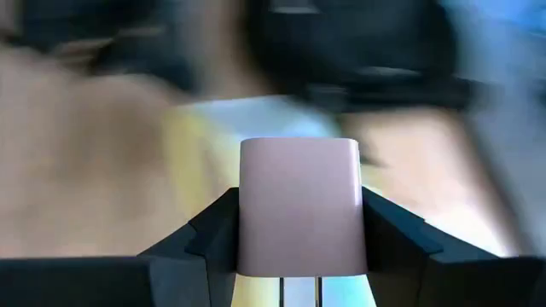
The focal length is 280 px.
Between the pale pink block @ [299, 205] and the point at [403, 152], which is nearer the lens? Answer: The pale pink block @ [299, 205]
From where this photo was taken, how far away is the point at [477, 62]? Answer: Roughly 62.1 cm
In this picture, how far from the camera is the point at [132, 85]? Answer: Roughly 34.1 cm
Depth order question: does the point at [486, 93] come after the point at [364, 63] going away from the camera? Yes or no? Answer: Yes
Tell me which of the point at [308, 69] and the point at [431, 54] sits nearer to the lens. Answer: The point at [308, 69]
